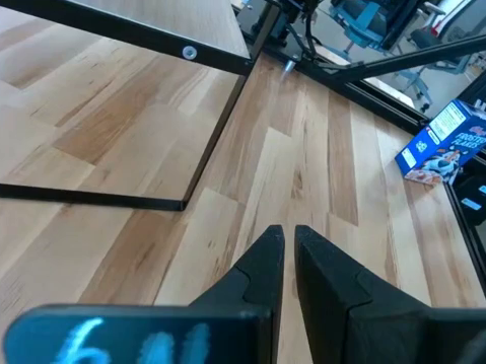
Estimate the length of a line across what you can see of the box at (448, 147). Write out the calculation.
True size ≈ 8.1 cm
Edges: (426, 125), (464, 163)
Size in the image = √((464 − 426)² + (163 − 125)²) = 54 px
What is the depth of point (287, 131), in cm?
43.5
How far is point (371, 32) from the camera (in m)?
2.649
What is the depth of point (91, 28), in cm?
15.1
